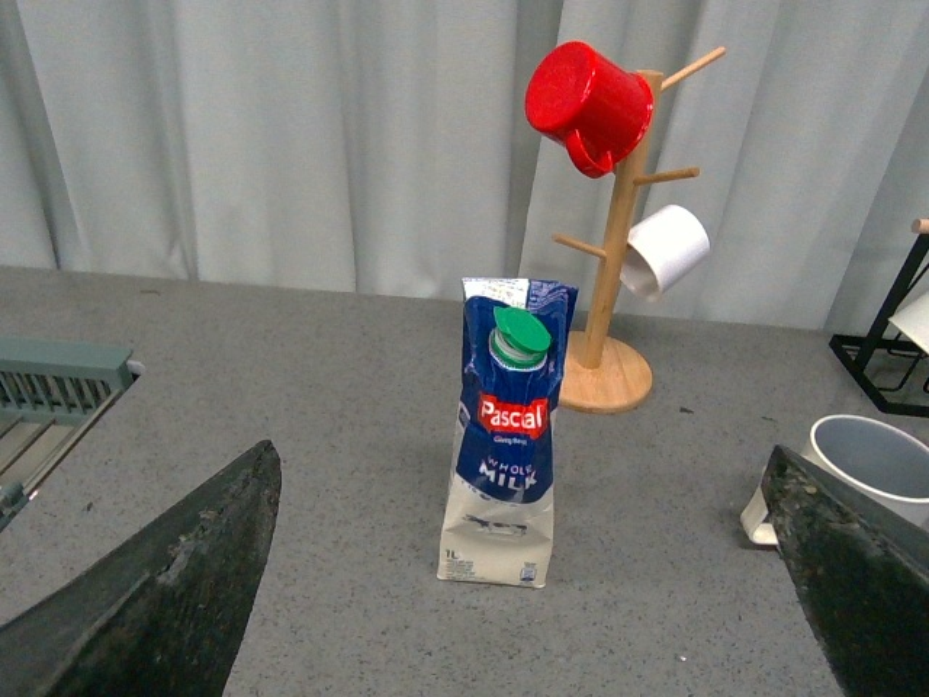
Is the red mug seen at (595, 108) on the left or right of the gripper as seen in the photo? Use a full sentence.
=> Relative to my fingers, the red mug seen at (595, 108) is on my right.
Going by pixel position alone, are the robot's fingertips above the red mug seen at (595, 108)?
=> No.
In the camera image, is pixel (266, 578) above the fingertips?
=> No.
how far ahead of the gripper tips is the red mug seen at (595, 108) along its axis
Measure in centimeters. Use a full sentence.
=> The approach-axis offset between the TCP and the red mug seen at (595, 108) is 35.8 centimeters.
